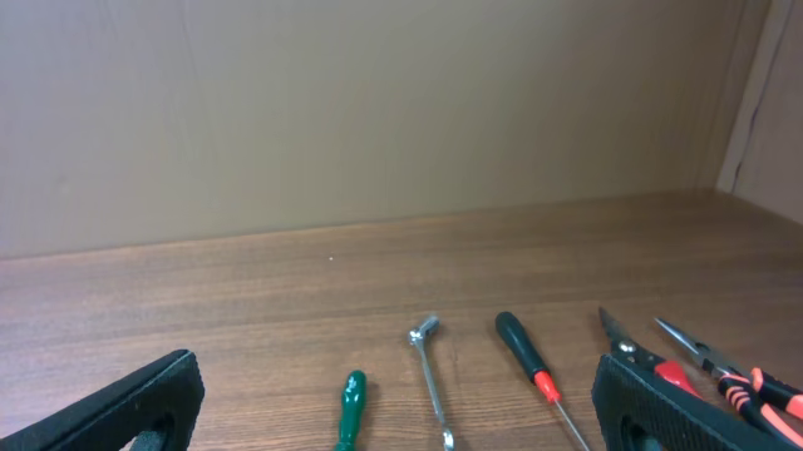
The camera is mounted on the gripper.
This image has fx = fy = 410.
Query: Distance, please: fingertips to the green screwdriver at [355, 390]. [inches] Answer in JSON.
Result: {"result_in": 9.4}
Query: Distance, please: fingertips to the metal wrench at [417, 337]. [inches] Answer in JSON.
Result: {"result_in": 11.2}
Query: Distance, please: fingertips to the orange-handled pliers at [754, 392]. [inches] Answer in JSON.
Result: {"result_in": 12.8}
